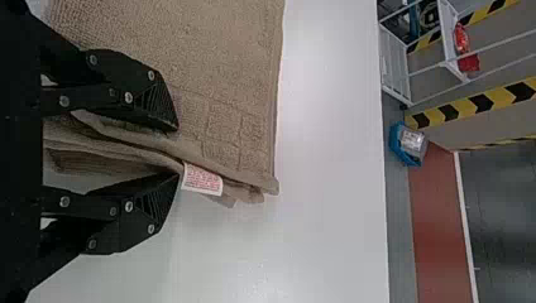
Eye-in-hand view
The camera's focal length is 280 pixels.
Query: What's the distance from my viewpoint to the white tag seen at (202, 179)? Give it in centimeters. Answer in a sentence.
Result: Relative to the camera, the white tag seen at (202, 179) sits at a depth of 19.4 cm.
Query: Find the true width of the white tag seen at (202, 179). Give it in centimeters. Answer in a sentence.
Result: To fit around the white tag seen at (202, 179), the fingers should spread 1.6 cm.
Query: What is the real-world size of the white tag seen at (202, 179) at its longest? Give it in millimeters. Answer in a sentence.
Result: The actual length of the white tag seen at (202, 179) is close to 30 mm.
